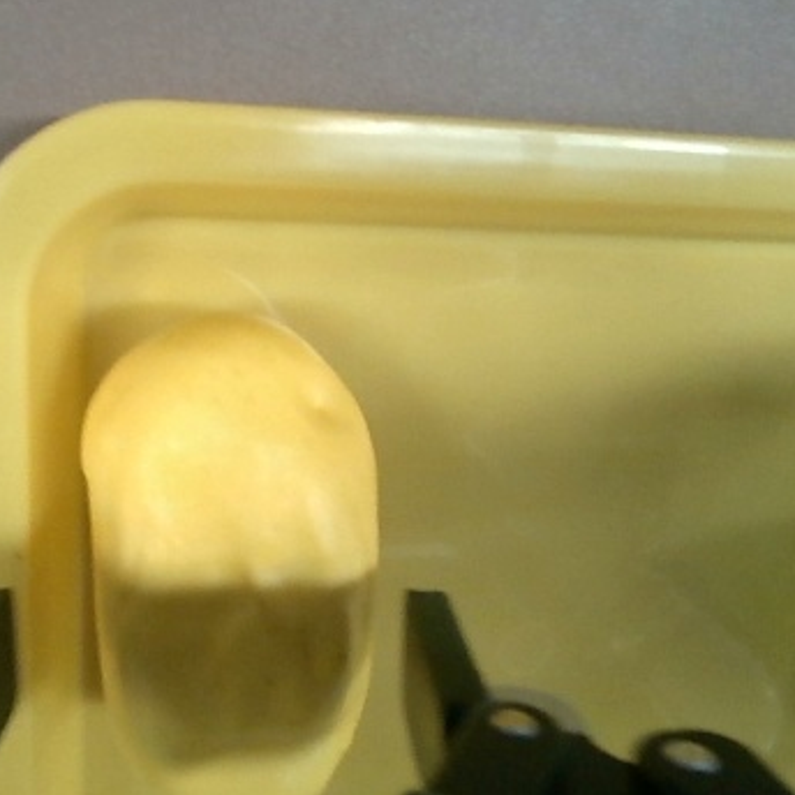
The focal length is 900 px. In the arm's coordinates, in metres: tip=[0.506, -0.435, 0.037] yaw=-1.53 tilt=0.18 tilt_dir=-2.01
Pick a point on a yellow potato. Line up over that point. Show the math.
Yellow potato: pixel (232, 551)
Spot straight below the gripper: (209, 667)
Offset right in the image ≈ 0.003 m
Offset up in the image ≈ 0.029 m
Image right, in the arm's axes = (cos(yaw), sin(yaw)) = (cos(-1.53), sin(-1.53)) = (0.041, -0.999)
Image up, in the arm's axes = (-sin(yaw), cos(yaw)) = (0.999, 0.041)
Move = offset right × image right + offset up × image up = 0.003 × (0.041, -0.999) + 0.029 × (0.999, 0.041) = (0.029, -0.002) m
Target = tip + move = (0.506, -0.435) + (0.029, -0.002) = (0.535, -0.437) m
Distance to move = √(0.029² + (-0.002)²) = 0.029 m
Lined up before the move (within 0.02 m)? 0.029 ≥ 0.02, so no
